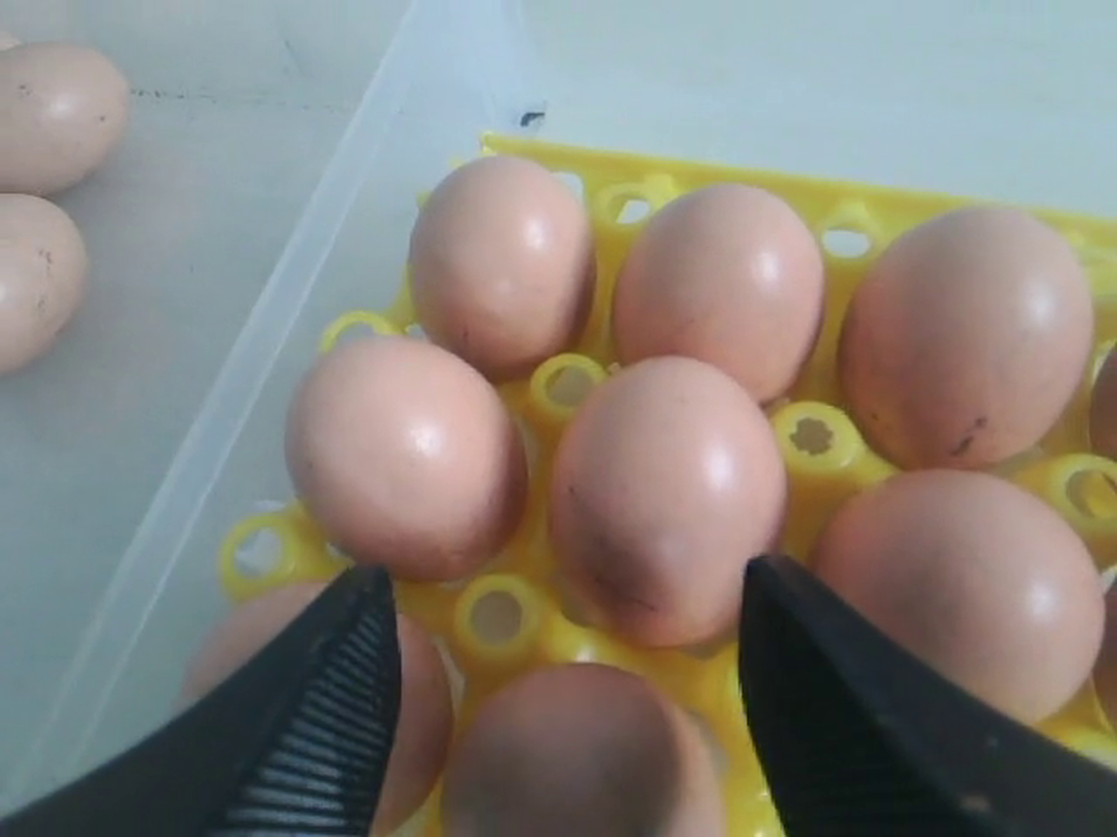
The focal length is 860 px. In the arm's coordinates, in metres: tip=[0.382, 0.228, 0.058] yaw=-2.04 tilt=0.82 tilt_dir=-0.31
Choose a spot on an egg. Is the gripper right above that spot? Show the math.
Egg: at (587, 757)
Spot straight below the gripper: (585, 649)
Gap right in the picture ≈ 0.003 m
Gap up in the picture ≈ -0.017 m
Picture right, in the arm's axes = (cos(yaw), sin(yaw)) = (cos(-2.04), sin(-2.04)) = (-0.452, -0.892)
Picture up, in the arm's axes = (-sin(yaw), cos(yaw)) = (0.892, -0.452)
Move = gap right · picture right + gap up · picture up = 0.003 · (-0.452, -0.892) + (-0.017) · (0.892, -0.452) = (-0.017, 0.005) m
Goal = tip + move = (0.382, 0.228) + (-0.017, 0.005) = (0.365, 0.233) m
Length of the move = √((-0.017)² + 0.005²) = 0.018 m
Lined up (within 0.02 m)? 0.018 < 0.02, so yes
